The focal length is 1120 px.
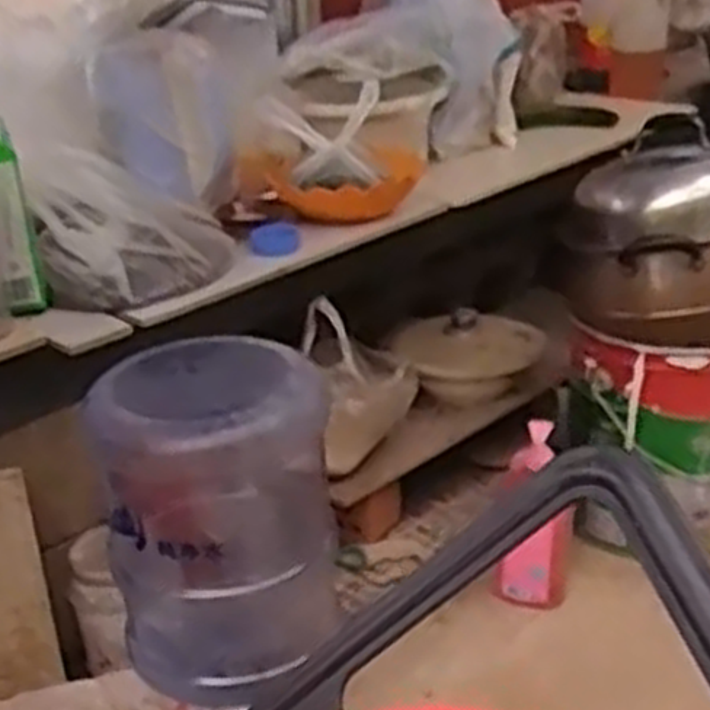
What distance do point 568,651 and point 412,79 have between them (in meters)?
0.813

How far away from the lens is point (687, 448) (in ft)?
5.033

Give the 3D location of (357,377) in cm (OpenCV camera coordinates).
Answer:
(0.1, 3.3, 150.3)

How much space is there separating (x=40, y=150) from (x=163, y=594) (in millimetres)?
545

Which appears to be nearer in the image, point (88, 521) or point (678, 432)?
point (88, 521)

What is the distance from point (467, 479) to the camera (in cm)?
177.1

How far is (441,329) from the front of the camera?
5.937 feet

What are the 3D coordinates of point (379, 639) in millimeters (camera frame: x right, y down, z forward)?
(8, 92, 354)

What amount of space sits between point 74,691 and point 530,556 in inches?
25.04

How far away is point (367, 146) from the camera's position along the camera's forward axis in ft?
5.080

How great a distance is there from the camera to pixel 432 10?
5.400ft

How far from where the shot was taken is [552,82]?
2.055 m

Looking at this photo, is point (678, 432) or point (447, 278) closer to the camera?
point (678, 432)

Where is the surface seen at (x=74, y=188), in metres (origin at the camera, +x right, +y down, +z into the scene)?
(-0.348, -0.202, 1.412)

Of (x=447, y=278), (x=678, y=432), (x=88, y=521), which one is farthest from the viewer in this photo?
(x=447, y=278)

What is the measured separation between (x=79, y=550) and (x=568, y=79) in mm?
1251

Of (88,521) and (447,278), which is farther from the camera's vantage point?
(447,278)

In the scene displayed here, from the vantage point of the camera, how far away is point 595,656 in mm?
1508

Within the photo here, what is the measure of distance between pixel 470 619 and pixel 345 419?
1.089ft

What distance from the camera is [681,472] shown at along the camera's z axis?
154.8 centimetres

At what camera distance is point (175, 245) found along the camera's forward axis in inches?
51.05

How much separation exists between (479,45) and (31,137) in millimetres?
695

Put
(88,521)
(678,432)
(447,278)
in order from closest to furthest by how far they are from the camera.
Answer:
(88,521) < (678,432) < (447,278)
